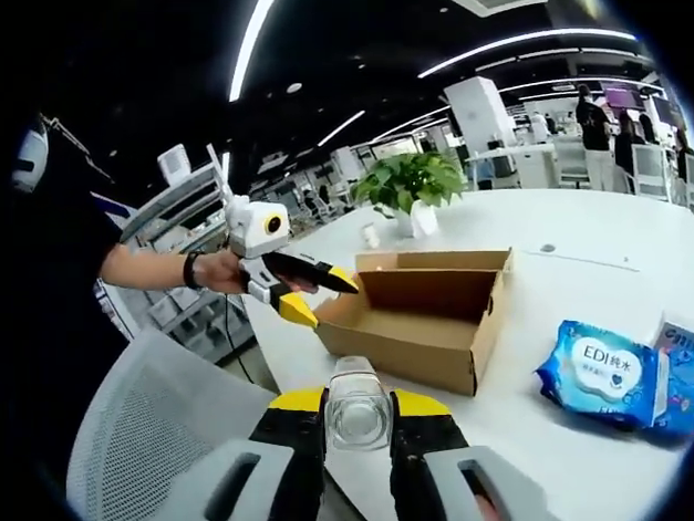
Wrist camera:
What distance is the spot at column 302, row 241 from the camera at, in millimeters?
roughly 1665 mm

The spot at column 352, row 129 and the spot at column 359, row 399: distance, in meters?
roughly 6.670 m

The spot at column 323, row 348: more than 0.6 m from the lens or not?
no

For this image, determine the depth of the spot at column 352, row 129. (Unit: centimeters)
roughly 567.9 cm

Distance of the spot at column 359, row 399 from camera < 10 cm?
yes

